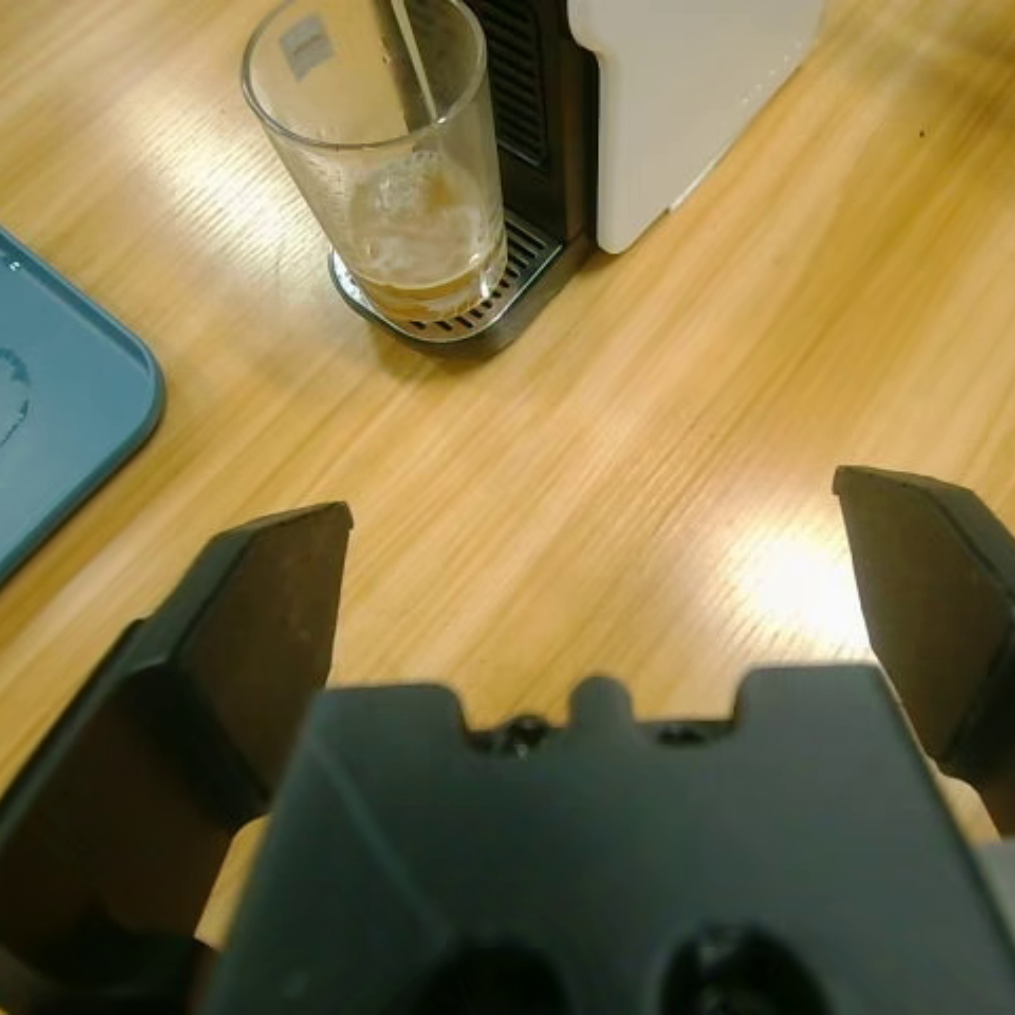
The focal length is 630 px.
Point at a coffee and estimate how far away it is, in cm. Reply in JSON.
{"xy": [417, 265], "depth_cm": 22.4}
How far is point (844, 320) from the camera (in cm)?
28.8
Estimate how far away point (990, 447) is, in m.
0.27
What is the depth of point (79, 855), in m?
0.06
